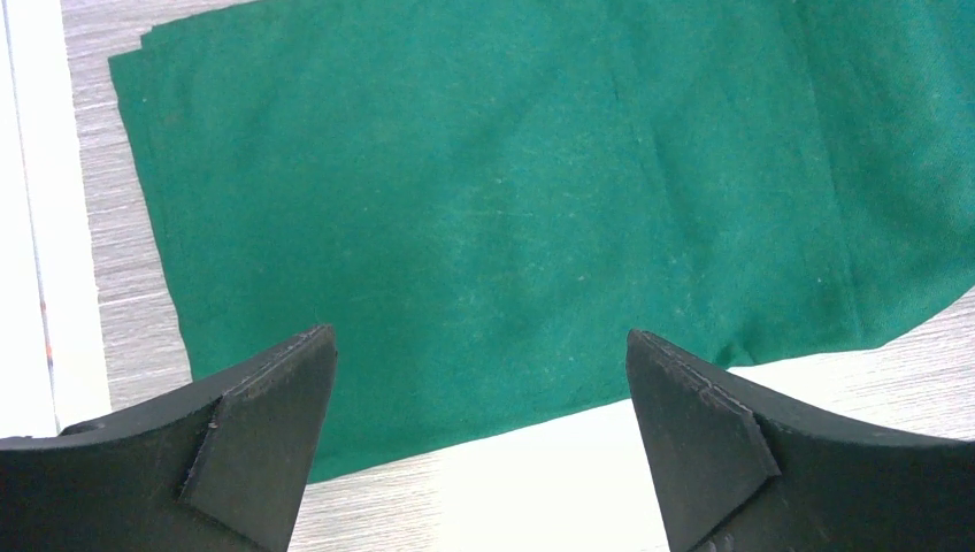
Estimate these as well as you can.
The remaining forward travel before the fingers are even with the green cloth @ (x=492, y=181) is 15.7 centimeters.
